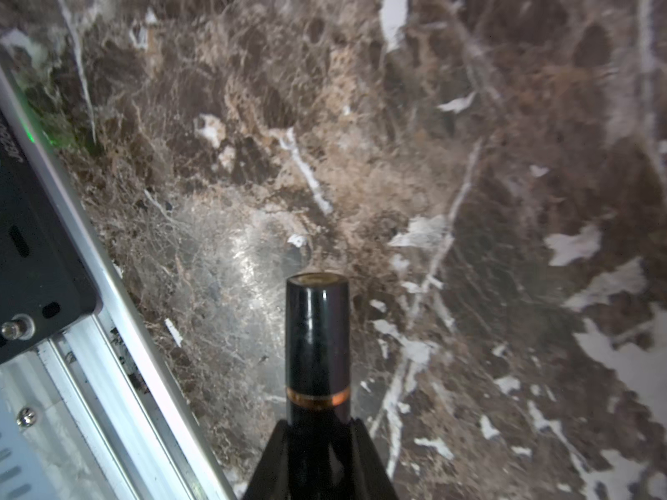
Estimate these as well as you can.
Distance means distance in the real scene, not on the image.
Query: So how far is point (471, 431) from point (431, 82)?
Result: 15.8 cm
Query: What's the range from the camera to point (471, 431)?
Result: 14.5 cm
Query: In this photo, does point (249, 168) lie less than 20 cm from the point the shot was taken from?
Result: Yes
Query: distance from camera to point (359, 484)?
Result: 6.7 cm
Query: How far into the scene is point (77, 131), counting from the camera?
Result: 13.5 cm
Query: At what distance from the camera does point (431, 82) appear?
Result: 13.0 cm
